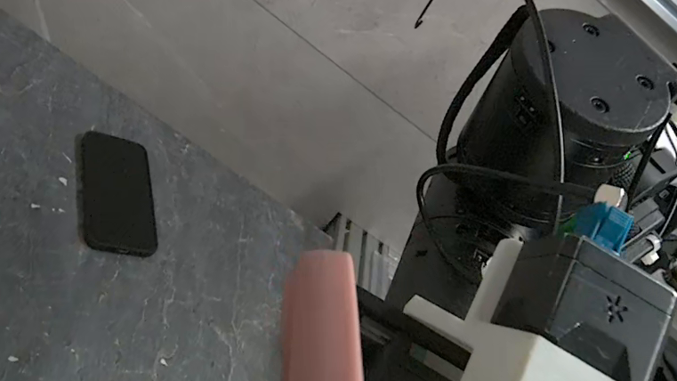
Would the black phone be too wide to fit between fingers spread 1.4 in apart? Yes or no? Yes
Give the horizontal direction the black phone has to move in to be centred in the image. Right
